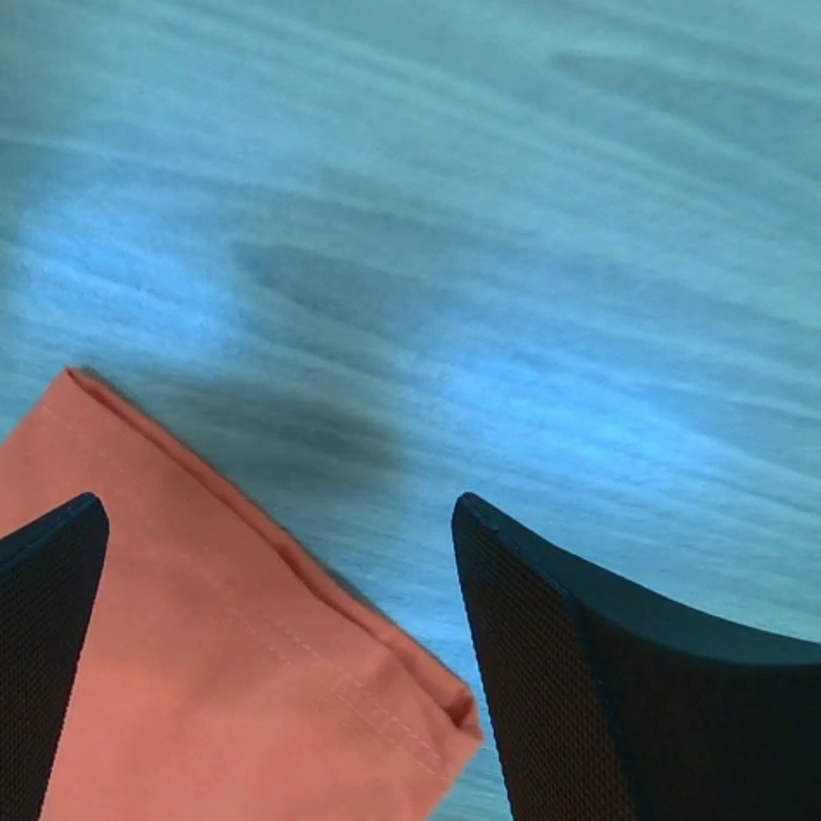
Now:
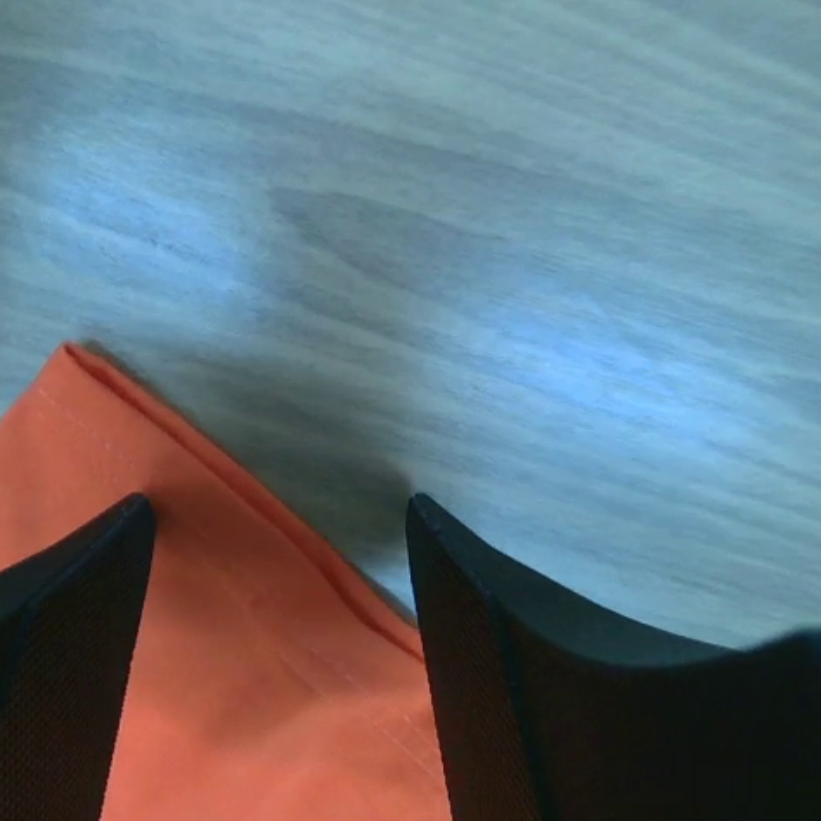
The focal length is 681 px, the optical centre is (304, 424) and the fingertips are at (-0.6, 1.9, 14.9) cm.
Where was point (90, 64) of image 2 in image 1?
[87, 149]
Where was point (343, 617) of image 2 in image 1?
[301, 594]
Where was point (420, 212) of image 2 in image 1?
[351, 259]
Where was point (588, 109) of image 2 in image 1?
[477, 179]
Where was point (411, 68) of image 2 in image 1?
[338, 149]
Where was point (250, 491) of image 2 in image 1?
[219, 489]
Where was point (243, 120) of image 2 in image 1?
[208, 190]
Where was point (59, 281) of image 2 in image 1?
[60, 319]
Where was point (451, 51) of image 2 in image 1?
[368, 137]
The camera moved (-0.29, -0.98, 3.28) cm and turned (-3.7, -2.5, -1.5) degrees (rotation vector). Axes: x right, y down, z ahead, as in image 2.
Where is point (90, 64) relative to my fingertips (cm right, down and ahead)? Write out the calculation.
Match in image 1: (87, 149)
Lens distortion: small
With the camera's turn undone = (87, 149) rotated by (3.7, 2.5, 1.5) degrees = (121, 95)
Disparity in x = 121 - 90 = 31 px
Pixels from centre = 121 - 304 = -183 px
Depth = (focal length · move right - pixels from centre · move ahead) / disparity = (681 · (-0.29) - (-183) · 3.28) / 31 = (-197.49 - (-600.24)) / 31 = 402.75 / 31 = 13.0 cm
Right of the camera = (x - centre x) · depth / focal length = (90 - 304) · 13.0 / 681 = -4.1 cm
Down from the camera = (y - centre y) · depth / focal length = (64 - 424) · 13.0 / 681 = -6.9 cm
Offset = (right, down, depth) - fingertips = (-4.1, -6.9, 13.0) - (-0.6, 1.9, 14.9) = (-3.5, -8.8, -1.9) cm
Would the fingertips close on that exact spot? no
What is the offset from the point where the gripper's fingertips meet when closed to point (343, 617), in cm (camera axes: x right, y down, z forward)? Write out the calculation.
Match in image 1: (301, 594)
Lens distortion: small
With the camera's turn undone = (301, 594) rotated by (3.7, 2.5, 1.5) degrees = (327, 548)
Disparity in y = 548 - 617 = -69 px
Pixels from centre = 548 - 424 = 124 px
Depth = (focal length · move down - pixels from centre · move ahead) / disparity = (681 · (-0.98) - 124 · 3.28) / (-69) = (-667.38 - 406.72) / (-69) = -1074.1 / (-69) = 15.6 cm
Right of the camera = (x - centre x) · depth / focal length = (343 - 304) · 15.6 / 681 = 0.9 cm
Down from the camera = (y - centre y) · depth / focal length = (617 - 424) · 15.6 / 681 = 4.4 cm
Offset = (right, down, depth) - fingertips = (0.9, 4.4, 15.6) - (-0.6, 1.9, 14.9) = (1.5, 2.5, 0.7) cm
Would the fingertips close on that exact spot? no
